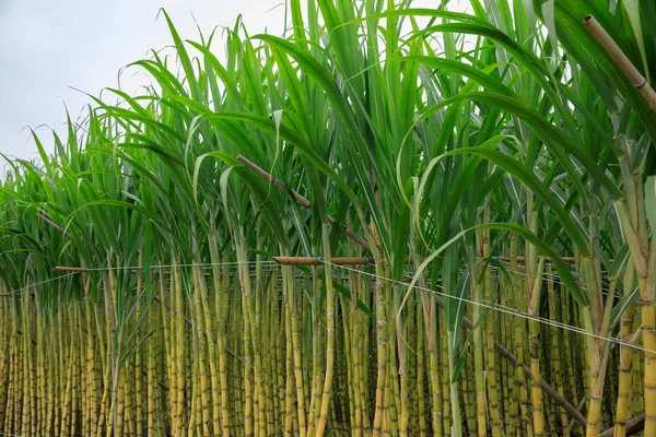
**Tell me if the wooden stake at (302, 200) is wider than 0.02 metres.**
yep

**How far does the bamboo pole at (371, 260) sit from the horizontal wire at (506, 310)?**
I'd say 0.75 metres.

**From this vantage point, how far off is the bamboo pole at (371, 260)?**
About 4.74 metres.

